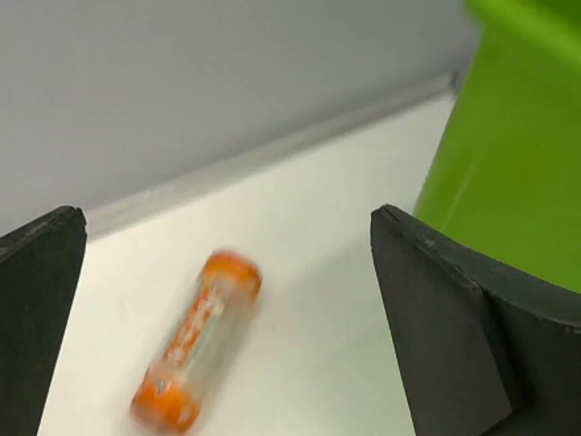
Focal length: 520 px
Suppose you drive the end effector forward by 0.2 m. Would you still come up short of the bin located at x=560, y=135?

nope

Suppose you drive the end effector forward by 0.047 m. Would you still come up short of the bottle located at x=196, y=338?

yep

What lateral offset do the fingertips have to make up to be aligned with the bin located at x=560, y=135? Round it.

Approximately 0.19 m to the right.

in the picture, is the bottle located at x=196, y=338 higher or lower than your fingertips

In the picture, the bottle located at x=196, y=338 appears lower than the fingertips.

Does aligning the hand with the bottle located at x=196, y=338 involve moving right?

nope

